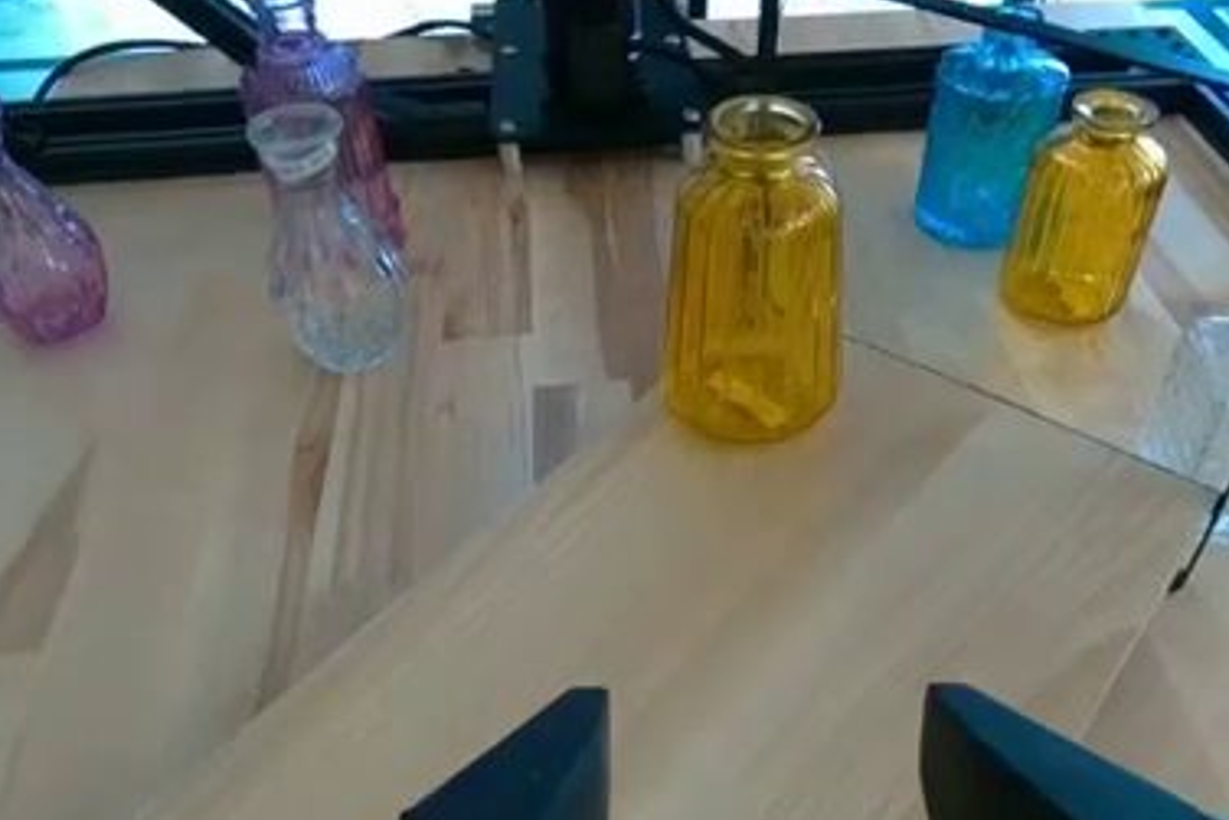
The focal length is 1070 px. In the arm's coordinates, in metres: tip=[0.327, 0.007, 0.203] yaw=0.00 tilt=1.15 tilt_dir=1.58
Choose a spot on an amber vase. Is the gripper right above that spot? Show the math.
Amber vase: pixel (1099, 164)
Where the gripper would land: below the image
Offset right in the image ≈ 0.172 m
Offset up in the image ≈ 0.384 m
Image right, in the arm's axes = (cos(yaw), sin(yaw)) = (cos(0.00), sin(0.00)) = (1.000, 0.000)
Image up, in the arm's axes = (-sin(yaw), cos(yaw)) = (0.000, 1.000)
Move = offset right · image right + offset up · image up = 0.172 · (1.000, 0.000) + 0.384 · (0.000, 1.000) = (0.172, 0.384) m
New position = tip + move = (0.327, 0.007) + (0.172, 0.384) = (0.499, 0.391) m
Length of the move = √(0.172² + 0.384²) = 0.421 m
Lined up (within 0.02 m)? 0.421 ≥ 0.02, so no
